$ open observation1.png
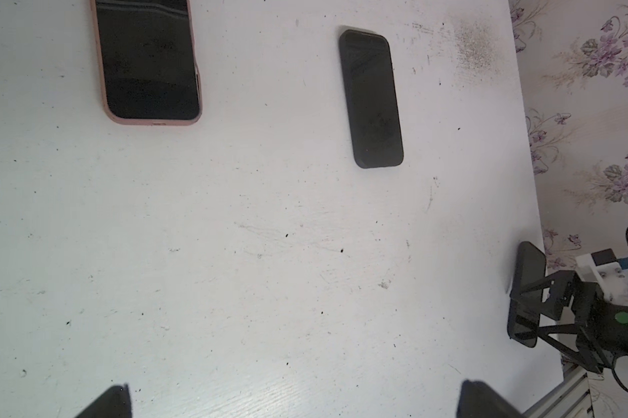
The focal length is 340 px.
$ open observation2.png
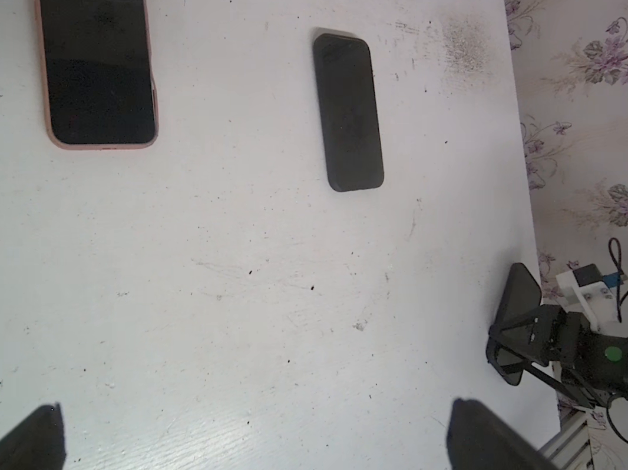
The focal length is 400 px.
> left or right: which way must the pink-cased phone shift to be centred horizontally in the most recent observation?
Right
